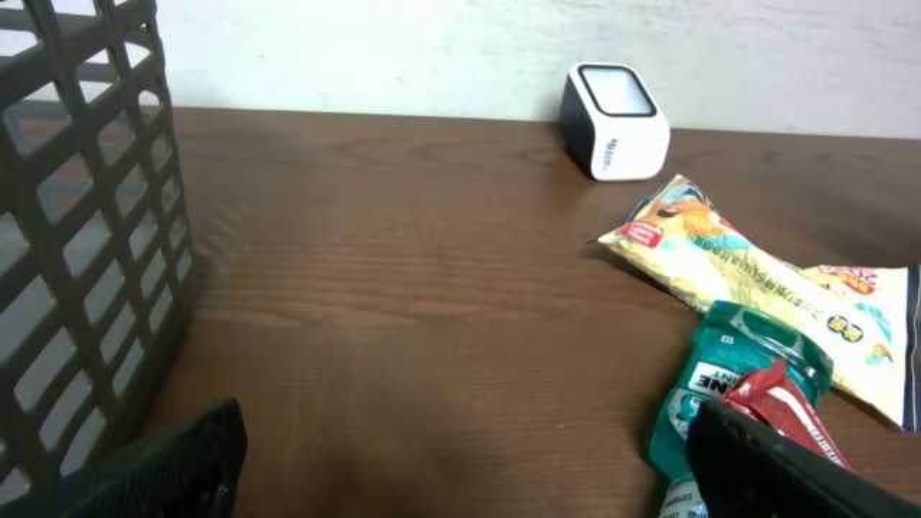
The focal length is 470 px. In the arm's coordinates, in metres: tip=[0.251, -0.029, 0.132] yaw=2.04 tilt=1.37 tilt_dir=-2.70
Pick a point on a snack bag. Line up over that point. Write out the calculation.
Snack bag: pixel (845, 304)
Going straight down, the gripper lands: below the picture
Error right in the picture ≈ 0.259 m
Error up in the picture ≈ 0.164 m
Picture right, in the arm's axes = (cos(yaw), sin(yaw)) = (cos(2.04), sin(2.04)) = (-0.452, 0.892)
Picture up, in the arm's axes = (-sin(yaw), cos(yaw)) = (-0.892, -0.452)
Move = error right * picture right + error up * picture up = 0.259 * (-0.452, 0.892) + 0.164 * (-0.892, -0.452) = (-0.263, 0.157) m
New position = tip + move = (0.251, -0.029) + (-0.263, 0.157) = (-0.012, 0.128) m
Distance to move = sqrt((-0.263)^2 + 0.157^2) = 0.306 m
Lined up to begin with (within 0.02 m)? 0.306 >= 0.02, so no
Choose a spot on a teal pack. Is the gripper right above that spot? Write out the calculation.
Teal pack: pixel (743, 338)
Going straight down, the gripper lands: below the picture
Error right in the picture ≈ 0.181 m
Error up in the picture ≈ 0.137 m
Picture right, in the arm's axes = (cos(yaw), sin(yaw)) = (cos(2.04), sin(2.04)) = (-0.452, 0.892)
Picture up, in the arm's axes = (-sin(yaw), cos(yaw)) = (-0.892, -0.452)
Move = error right * picture right + error up * picture up = 0.181 * (-0.452, 0.892) + 0.137 * (-0.892, -0.452) = (-0.204, 0.100) m
New position = tip + move = (0.251, -0.029) + (-0.204, 0.100) = (0.047, 0.071) m
Distance to move = sqrt((-0.204)^2 + 0.100^2) = 0.227 m
Lined up (within 0.02 m)? 0.227 >= 0.02, so no
